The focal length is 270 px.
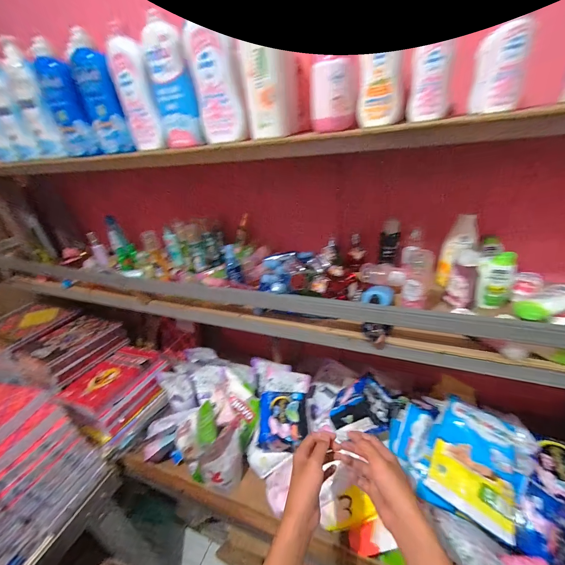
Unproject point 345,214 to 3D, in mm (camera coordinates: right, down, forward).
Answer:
(192, -207, 836)

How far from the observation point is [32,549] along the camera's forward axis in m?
0.617

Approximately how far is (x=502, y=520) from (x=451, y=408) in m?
0.200

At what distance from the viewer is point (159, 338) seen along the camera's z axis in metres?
1.107

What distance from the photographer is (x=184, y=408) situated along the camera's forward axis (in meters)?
0.854

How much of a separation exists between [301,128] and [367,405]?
647 millimetres

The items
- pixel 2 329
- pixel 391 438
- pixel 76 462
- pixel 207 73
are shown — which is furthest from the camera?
pixel 2 329

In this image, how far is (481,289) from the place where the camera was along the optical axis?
1.842ft

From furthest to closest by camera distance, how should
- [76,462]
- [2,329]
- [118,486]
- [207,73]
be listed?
[2,329], [118,486], [76,462], [207,73]

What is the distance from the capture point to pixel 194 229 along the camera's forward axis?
0.798m

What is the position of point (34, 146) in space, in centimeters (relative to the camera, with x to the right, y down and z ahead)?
(-72.0, -39.5, 79.5)

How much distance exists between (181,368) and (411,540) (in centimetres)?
72.8

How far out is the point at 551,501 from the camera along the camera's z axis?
1.663ft

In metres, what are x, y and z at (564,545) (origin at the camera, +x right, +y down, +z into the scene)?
(0.512, 0.476, 0.496)

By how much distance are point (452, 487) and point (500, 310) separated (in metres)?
0.352

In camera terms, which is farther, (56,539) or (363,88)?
(56,539)

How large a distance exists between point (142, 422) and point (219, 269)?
0.531m

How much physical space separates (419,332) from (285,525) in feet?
1.298

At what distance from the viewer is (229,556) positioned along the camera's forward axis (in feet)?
2.895

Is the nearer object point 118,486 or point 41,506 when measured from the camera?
point 41,506

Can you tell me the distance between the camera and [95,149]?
0.677m

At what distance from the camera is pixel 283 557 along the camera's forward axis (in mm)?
351

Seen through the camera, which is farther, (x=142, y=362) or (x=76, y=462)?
(x=142, y=362)
